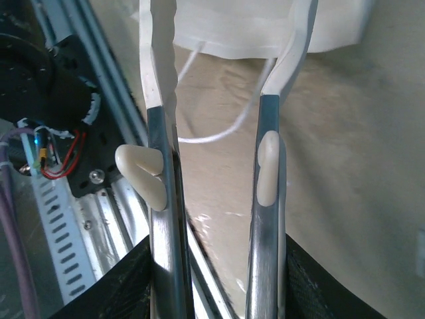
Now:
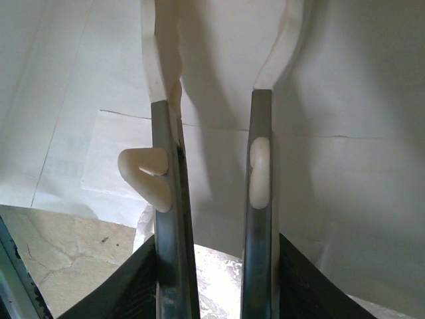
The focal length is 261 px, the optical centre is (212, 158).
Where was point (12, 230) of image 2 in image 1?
[127, 72]
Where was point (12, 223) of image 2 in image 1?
[127, 69]
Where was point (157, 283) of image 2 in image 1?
on the gripper
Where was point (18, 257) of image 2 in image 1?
[127, 87]
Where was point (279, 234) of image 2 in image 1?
on the gripper
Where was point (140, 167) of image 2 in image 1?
moved
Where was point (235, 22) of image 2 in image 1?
out of view
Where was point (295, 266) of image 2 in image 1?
on the gripper
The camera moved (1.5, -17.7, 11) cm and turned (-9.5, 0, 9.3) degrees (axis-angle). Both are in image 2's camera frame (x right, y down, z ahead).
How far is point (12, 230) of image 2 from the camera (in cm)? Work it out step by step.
In image 1: (127, 72)
Lens distortion: small
With the camera's turn undone = (127, 72) rotated by (9.5, 0, -9.3) degrees = (104, 37)
Disparity in y = 37 - 230 = -193 px
Pixels from centre = 37 - 158 = -121 px
Depth = (focal length * move down - pixels from centre * move ahead) / disparity = (261 * (-17.7) - (-121) * 11) / (-193) = (-4619.7 - (-1331)) / (-193) = -3288.7 / (-193) = 17.0 cm
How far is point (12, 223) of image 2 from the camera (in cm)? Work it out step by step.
In image 1: (127, 69)
Lens distortion: small
With the camera's turn undone = (127, 69) rotated by (9.5, 0, -9.3) degrees = (103, 34)
Disparity in y = 34 - 223 = -189 px
Pixels from centre = 34 - 158 = -124 px
Depth = (focal length * move down - pixels from centre * move ahead) / disparity = (261 * (-17.7) - (-124) * 11) / (-189) = (-4619.7 - (-1364)) / (-189) = -3255.7 / (-189) = 17.2 cm
